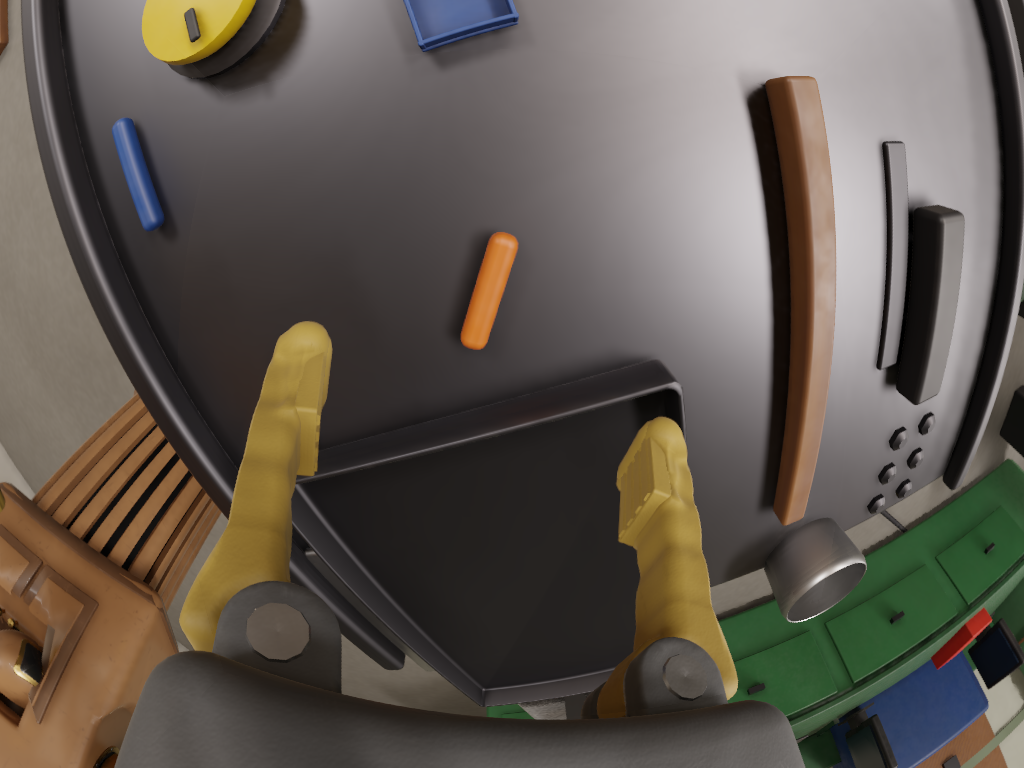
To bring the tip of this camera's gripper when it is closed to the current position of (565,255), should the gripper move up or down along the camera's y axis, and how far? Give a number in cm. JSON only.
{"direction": "up", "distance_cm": 9.1}

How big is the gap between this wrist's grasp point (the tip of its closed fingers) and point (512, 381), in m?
0.177

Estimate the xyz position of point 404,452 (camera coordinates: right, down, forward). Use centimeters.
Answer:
(-7.7, 4.9, 29.5)

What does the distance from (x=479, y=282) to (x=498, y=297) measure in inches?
0.60

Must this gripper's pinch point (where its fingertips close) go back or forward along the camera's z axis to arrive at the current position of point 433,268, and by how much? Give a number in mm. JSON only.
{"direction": "forward", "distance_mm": 133}

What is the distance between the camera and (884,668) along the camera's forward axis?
4.167 ft

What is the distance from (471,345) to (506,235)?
75 mm

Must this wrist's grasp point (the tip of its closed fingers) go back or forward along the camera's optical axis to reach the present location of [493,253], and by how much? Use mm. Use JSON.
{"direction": "forward", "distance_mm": 113}

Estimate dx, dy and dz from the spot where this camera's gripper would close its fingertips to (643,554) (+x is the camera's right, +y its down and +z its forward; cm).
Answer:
(4.3, 3.7, -3.2)

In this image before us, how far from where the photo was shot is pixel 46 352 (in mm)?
1094

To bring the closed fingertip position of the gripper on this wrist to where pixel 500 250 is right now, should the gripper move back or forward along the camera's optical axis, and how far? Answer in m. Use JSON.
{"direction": "forward", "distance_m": 0.111}

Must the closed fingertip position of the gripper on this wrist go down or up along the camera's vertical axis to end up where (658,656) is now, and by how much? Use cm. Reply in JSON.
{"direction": "down", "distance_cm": 3.9}

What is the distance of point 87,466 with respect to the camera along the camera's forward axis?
400mm

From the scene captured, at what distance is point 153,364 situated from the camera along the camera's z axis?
0.871 ft

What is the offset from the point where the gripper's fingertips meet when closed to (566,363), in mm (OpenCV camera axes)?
(48, -22, 171)

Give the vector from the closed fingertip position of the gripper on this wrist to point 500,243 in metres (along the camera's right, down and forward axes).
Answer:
(0.001, -0.092, 0.110)

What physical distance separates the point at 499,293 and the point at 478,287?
0.014 metres

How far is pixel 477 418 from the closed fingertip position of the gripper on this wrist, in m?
0.171

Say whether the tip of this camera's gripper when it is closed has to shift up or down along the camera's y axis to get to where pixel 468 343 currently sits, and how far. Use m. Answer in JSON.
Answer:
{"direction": "up", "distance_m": 0.034}

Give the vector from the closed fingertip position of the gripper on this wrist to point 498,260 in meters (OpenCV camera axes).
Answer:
(0.000, -0.082, 0.114)
